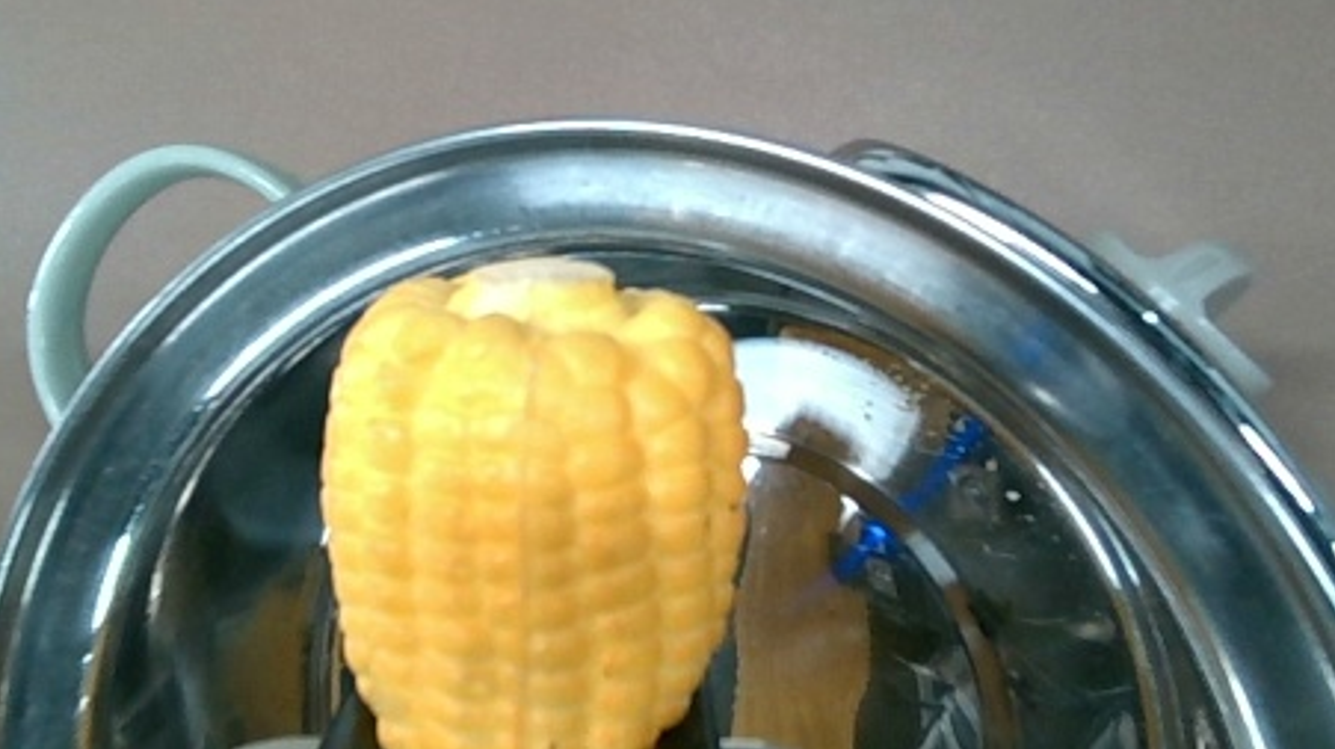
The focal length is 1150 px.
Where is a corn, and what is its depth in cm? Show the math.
Position in the image: (534, 546)
Edges: (338, 624), (726, 624)
Span in pixels = 726 - 338 = 388 px
Physical span ~ 4.2 cm
Depth = focal length * physical span / span in pixels = 1150 * 4.2 / 388 = 12.4 cm
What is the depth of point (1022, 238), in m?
0.16
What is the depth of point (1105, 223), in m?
0.28
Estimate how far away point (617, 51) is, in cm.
32.5
